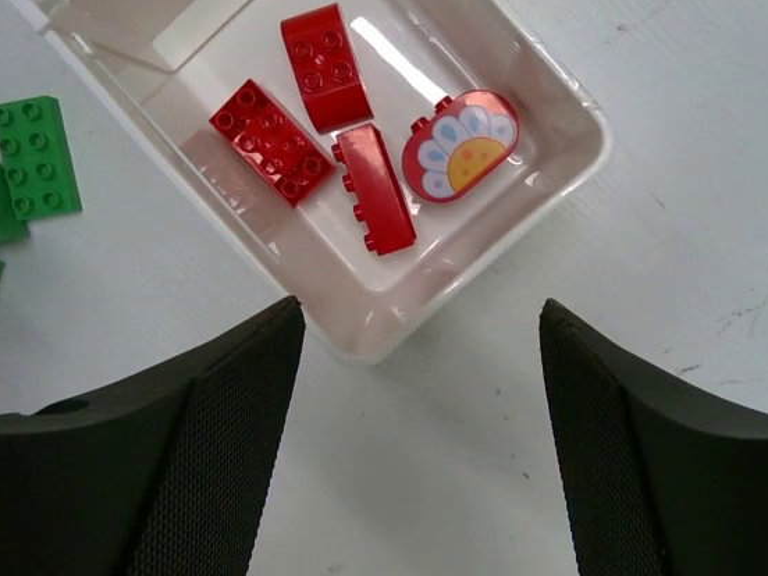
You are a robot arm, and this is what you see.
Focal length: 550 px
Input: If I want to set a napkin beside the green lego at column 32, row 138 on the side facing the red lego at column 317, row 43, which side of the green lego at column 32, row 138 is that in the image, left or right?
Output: Right
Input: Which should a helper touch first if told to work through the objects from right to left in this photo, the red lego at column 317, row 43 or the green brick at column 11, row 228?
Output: The red lego
